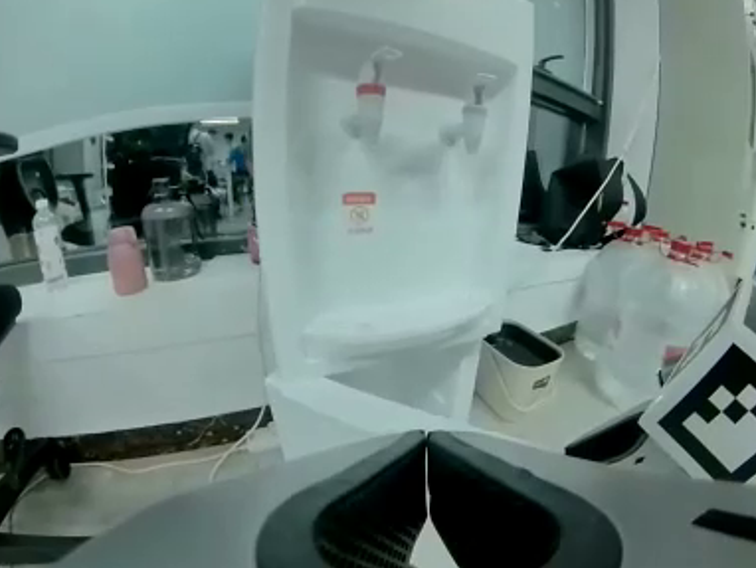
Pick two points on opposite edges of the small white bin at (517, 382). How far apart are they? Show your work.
Actual size ≈ 24.5 cm
Edges: (484, 401), (547, 338)
Apparent size = √((547 − 484)² + (401 − 338)²) = 89 px
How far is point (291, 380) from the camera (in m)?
0.29
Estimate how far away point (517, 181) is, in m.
0.34
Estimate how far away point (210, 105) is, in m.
0.62
